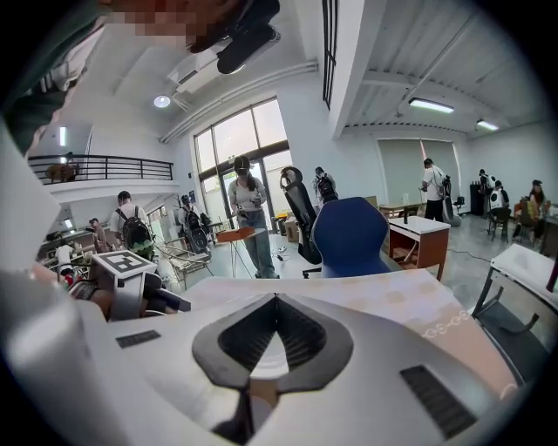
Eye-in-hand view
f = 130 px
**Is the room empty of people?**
No, several people are in the room.

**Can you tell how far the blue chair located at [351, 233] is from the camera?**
0.72 m

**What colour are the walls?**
White.

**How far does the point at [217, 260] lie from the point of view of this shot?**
2.71 m

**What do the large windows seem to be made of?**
They seem to be made of glass in dark frames.

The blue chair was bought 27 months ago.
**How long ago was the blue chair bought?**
The blue chair was bought 27 months ago.

